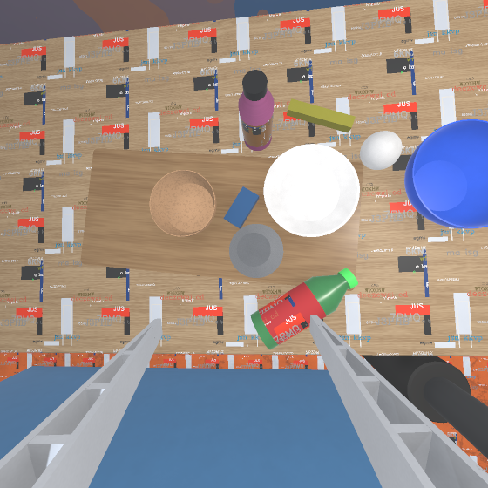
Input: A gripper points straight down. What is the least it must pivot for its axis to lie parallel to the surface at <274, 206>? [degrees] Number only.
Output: 60
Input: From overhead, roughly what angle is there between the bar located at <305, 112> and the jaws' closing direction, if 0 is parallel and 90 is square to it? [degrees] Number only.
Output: 20
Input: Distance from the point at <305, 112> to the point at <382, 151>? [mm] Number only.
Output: 139
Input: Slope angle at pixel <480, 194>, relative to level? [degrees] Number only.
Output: 44
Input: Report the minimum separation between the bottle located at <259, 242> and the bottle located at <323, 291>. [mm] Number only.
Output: 46
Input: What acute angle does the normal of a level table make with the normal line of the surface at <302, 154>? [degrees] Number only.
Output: 30
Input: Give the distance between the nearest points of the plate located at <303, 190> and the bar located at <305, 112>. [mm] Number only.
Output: 40
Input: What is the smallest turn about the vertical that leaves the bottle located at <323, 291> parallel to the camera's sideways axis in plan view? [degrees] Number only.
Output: 32
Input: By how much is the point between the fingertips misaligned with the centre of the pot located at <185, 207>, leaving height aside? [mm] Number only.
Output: 166
